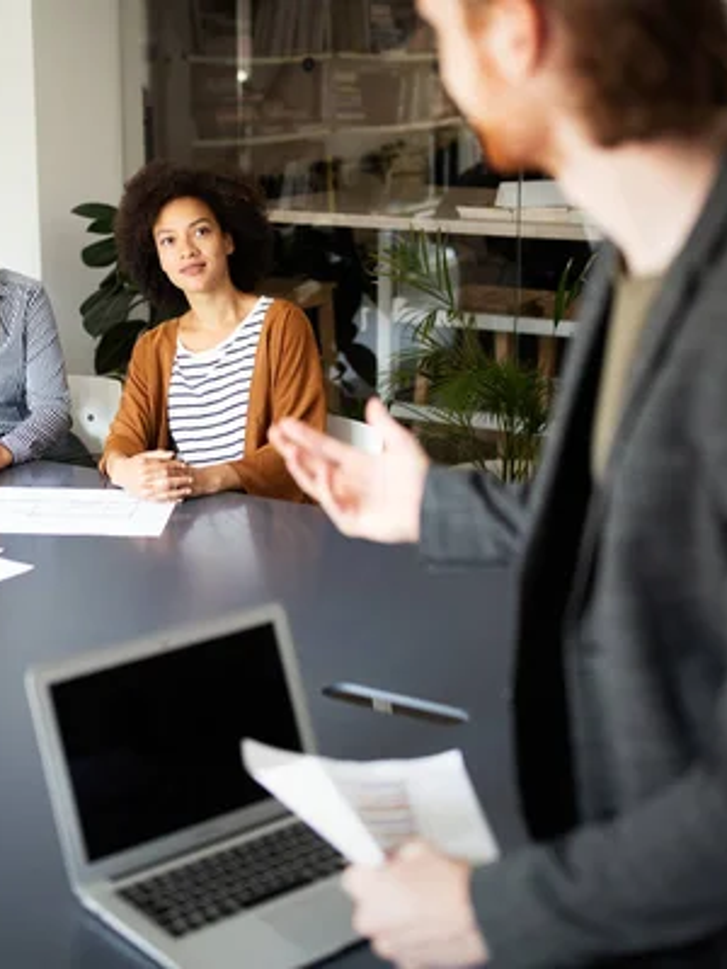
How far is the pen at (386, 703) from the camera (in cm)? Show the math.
Edges: (322, 687), (468, 721)
Physical size across the view ≈ 18.0 cm
Apparent size = sqrt((468 - 322)^2 + (721 - 687)^2) = 150 px
Focal length ≈ 1580 px
Depth = focal length * physical size / apparent size = 1580 * 18.0 / 150 = 189.6 cm
